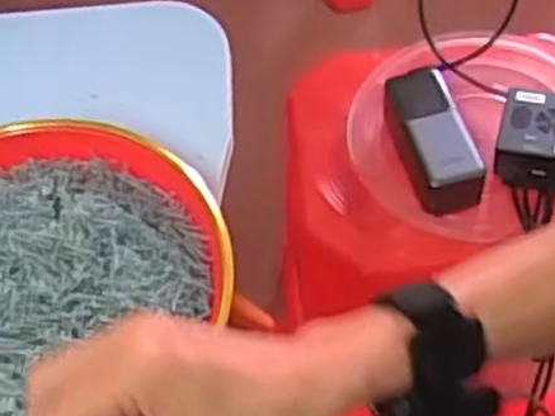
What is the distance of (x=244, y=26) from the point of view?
184.1 cm

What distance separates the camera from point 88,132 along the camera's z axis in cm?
54.5

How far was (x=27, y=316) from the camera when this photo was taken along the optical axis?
492 millimetres

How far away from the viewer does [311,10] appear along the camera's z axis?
1831 millimetres

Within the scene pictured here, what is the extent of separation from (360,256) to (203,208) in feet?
0.976

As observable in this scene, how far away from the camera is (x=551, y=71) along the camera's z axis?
89.4 centimetres

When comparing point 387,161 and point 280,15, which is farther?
point 280,15

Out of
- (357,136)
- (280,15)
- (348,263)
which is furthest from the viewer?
(280,15)

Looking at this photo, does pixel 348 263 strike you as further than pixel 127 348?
Yes

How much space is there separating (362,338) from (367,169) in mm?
478

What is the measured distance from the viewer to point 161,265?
0.502 metres

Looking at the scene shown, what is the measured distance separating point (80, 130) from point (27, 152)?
3.7cm

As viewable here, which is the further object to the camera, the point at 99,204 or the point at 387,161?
the point at 387,161

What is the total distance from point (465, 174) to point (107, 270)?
36.6cm

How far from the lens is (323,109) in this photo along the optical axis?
35.58 inches

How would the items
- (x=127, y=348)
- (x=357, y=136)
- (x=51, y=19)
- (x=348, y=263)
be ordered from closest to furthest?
(x=127, y=348)
(x=51, y=19)
(x=348, y=263)
(x=357, y=136)

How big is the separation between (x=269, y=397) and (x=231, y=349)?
27mm

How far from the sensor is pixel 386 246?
0.794 meters

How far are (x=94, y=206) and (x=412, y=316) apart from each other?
215mm

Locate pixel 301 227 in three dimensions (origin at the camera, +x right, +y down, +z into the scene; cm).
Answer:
(2.2, 1.7, 80.6)

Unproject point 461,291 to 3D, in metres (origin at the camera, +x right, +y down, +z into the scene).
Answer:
(0.082, 0.037, 0.399)

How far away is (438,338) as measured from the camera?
0.388 meters

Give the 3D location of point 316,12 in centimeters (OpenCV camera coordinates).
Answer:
(7.9, -39.1, 182.6)
